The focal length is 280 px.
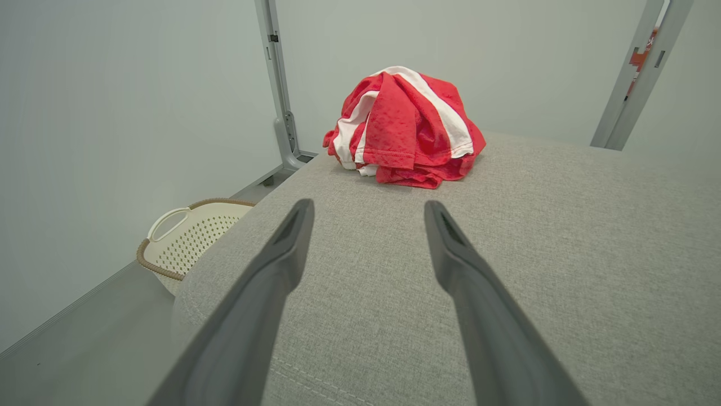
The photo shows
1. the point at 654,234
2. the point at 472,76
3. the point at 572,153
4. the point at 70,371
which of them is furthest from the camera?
the point at 472,76

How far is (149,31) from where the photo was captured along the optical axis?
54.6 centimetres

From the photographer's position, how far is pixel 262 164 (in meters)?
0.92

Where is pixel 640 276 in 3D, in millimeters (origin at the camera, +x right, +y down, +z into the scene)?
(233, 70, 219)

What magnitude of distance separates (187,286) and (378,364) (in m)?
0.20

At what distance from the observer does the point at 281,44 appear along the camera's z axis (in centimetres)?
91.2

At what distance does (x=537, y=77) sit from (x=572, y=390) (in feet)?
2.65

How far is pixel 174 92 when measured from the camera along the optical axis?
618 millimetres

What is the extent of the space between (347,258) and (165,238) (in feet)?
1.90

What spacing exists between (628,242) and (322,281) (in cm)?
28.5

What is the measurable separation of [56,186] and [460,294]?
2.278ft

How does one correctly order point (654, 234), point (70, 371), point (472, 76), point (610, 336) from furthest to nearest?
1. point (472, 76)
2. point (70, 371)
3. point (654, 234)
4. point (610, 336)

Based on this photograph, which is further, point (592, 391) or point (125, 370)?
point (125, 370)

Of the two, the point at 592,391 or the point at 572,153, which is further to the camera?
the point at 572,153

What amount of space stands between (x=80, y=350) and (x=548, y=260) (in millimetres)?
801

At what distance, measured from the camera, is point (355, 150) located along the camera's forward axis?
345 mm

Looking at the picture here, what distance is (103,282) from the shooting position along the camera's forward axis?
56.1cm

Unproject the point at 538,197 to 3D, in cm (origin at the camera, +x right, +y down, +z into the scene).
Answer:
(20.1, 0.6, 30.8)

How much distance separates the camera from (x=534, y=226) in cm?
27.1

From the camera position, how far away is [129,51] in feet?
1.71

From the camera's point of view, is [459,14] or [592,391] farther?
[459,14]

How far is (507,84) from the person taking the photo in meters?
0.71

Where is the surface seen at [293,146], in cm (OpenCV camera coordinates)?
(-25.3, -17.4, 102.7)
